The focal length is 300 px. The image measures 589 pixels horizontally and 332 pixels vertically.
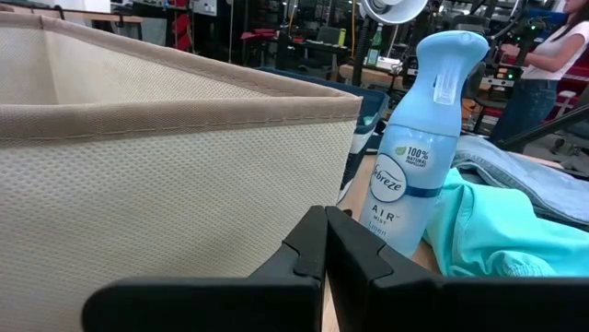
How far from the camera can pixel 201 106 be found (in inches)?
3.95

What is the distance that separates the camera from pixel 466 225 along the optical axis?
30.9 cm

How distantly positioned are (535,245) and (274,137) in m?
0.28

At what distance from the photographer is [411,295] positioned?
0.04 meters

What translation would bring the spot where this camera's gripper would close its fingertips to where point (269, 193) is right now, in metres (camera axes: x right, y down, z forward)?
(-0.023, -0.008, 0.023)

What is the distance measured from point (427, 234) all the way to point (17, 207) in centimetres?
36.7

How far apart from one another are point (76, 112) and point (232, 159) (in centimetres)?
5.0

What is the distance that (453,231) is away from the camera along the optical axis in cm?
32.2

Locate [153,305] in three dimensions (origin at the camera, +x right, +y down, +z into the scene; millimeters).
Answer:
(-17, 16, 35)

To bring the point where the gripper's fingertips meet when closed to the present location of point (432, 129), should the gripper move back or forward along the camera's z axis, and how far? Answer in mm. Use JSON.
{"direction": "forward", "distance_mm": 118}

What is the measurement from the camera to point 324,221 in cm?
8.9

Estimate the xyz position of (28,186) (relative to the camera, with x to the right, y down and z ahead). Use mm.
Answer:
(-74, 5, 81)

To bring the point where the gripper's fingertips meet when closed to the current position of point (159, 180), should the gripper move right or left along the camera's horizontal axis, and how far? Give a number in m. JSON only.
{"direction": "left", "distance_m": 0.057}

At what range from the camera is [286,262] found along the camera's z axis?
0.212 ft

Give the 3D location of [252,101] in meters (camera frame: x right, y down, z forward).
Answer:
(-0.017, -0.025, 0.111)

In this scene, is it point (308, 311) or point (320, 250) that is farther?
point (320, 250)

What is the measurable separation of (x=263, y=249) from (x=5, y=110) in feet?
0.34

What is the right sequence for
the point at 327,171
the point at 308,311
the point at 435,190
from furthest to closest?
1. the point at 435,190
2. the point at 327,171
3. the point at 308,311

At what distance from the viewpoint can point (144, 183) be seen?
0.10m

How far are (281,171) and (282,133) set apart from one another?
0.057 feet

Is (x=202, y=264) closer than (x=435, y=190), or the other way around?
(x=202, y=264)

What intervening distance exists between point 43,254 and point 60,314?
25mm

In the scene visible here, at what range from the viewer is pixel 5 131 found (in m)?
0.07

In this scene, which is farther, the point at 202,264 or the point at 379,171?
the point at 379,171

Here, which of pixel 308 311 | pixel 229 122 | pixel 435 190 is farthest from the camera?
pixel 435 190

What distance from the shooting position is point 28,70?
275 millimetres

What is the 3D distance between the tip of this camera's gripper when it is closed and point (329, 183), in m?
0.05
